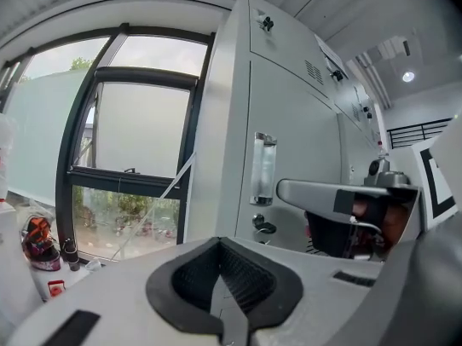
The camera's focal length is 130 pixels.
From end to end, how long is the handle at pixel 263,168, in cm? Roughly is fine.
10 cm.

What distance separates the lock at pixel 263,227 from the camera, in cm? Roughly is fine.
16 cm.

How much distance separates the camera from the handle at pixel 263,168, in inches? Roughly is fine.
7 in.

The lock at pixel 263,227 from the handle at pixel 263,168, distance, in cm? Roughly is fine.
9 cm.

